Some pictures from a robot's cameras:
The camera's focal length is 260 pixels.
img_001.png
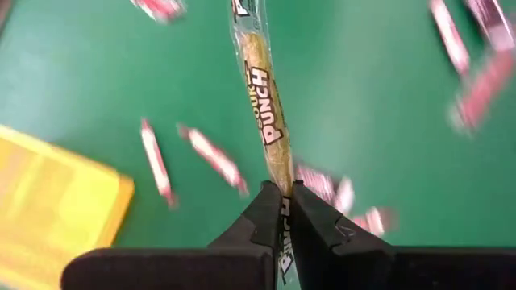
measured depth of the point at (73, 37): 28.8 cm.
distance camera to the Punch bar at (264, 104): 10.2 cm.
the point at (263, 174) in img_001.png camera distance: 25.9 cm.
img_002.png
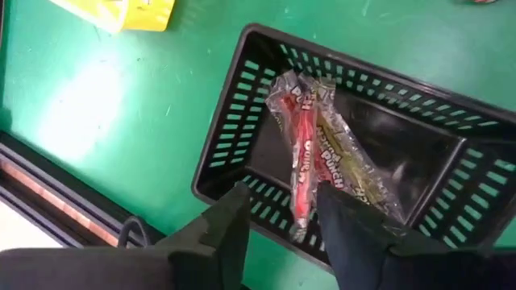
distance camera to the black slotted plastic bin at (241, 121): 17.3 cm.
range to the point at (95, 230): 25.5 cm.
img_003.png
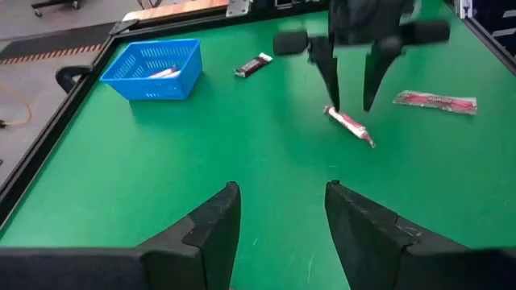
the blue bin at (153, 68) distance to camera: 51.5 cm.
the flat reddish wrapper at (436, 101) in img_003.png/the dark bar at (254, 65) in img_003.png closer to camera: The flat reddish wrapper.
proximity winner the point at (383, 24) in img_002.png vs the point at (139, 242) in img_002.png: The point at (383, 24) in img_002.png.
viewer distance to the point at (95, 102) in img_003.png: 48.6 cm.
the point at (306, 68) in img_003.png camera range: 44.0 cm.
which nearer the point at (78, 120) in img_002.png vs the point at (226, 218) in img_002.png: The point at (226, 218) in img_002.png.
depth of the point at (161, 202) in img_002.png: 23.6 cm.
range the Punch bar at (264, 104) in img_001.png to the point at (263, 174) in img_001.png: 16.2 cm.
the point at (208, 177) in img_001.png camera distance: 26.1 cm.
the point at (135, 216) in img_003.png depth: 31.8 cm.
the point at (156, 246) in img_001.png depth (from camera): 25.6 cm.
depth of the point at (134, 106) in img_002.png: 22.9 cm.
